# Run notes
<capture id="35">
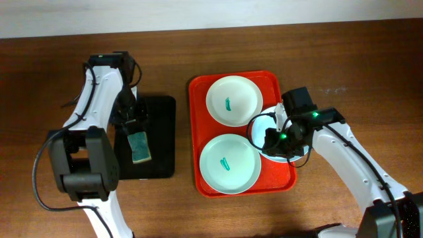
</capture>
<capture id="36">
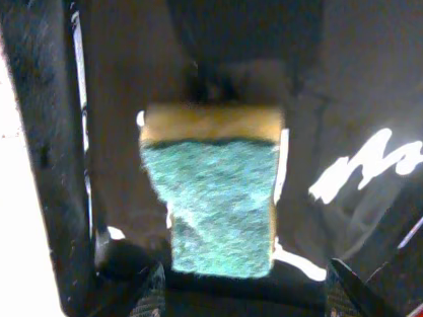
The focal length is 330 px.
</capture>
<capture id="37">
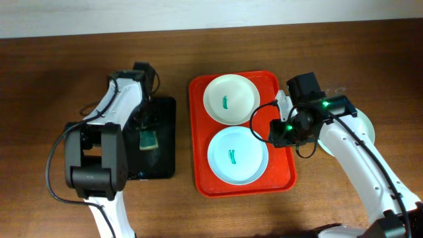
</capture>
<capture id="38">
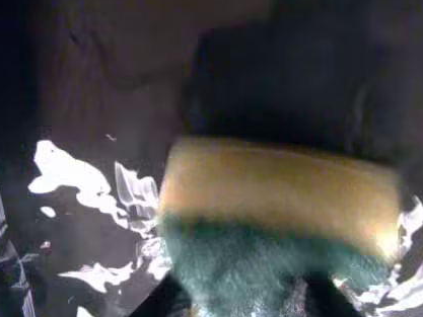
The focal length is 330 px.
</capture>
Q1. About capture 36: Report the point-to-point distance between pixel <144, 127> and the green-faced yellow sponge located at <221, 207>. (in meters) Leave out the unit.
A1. 0.048

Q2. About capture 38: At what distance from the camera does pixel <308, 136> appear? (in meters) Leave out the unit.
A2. 0.078

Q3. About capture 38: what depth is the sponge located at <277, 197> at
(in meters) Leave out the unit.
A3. 0.073

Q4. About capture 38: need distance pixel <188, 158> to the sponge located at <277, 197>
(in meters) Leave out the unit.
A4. 0.024

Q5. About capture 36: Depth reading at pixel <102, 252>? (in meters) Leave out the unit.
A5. 0.217

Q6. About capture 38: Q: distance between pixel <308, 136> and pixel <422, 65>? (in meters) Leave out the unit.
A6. 0.029

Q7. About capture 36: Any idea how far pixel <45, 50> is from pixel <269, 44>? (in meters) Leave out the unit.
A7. 0.077

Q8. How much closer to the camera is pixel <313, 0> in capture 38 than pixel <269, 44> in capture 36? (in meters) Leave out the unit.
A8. 0.059

